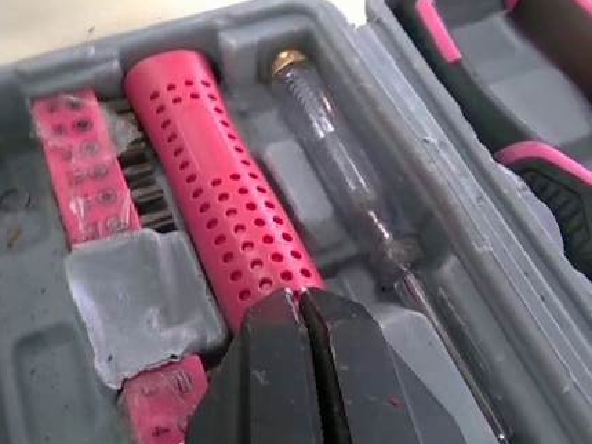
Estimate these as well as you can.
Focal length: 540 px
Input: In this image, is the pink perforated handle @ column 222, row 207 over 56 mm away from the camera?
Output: Yes.
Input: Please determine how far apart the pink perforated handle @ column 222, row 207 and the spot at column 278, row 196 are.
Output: 20 mm.
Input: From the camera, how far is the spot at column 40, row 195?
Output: 133 mm.
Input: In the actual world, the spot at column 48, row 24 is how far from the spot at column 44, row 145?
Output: 65 mm.
